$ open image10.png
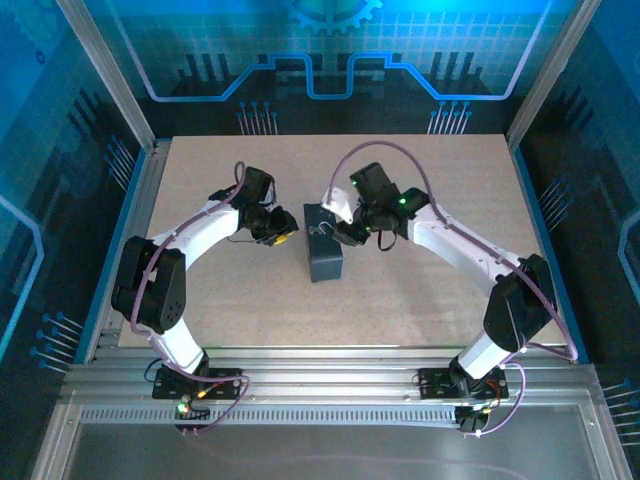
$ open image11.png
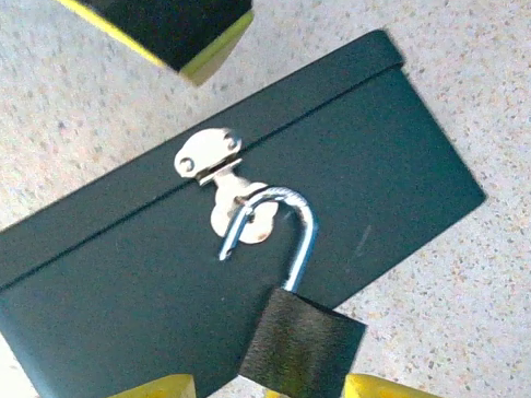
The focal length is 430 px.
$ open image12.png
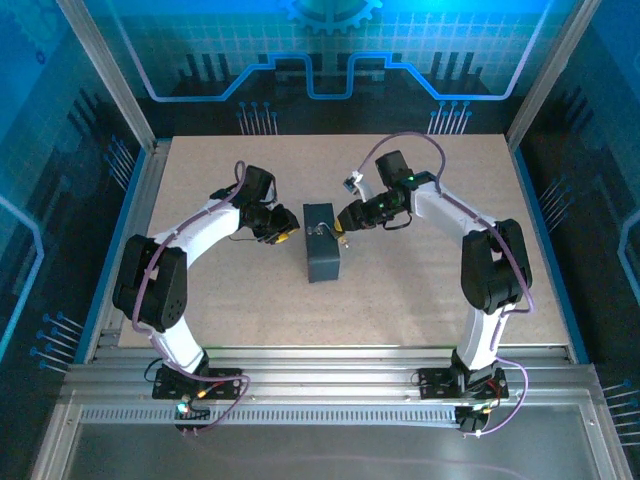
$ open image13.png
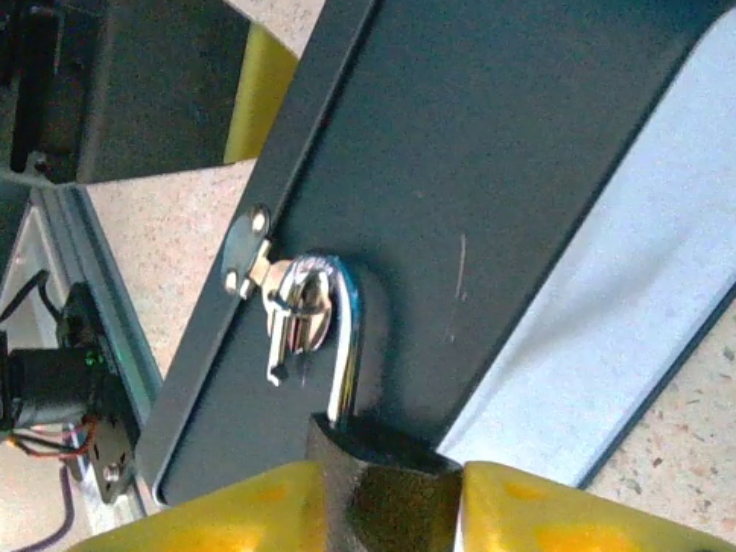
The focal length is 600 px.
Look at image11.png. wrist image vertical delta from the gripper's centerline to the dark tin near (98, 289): up: 1 millimeter
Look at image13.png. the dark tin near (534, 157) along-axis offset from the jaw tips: 22 millimeters
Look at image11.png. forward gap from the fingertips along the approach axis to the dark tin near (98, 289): 40 millimeters
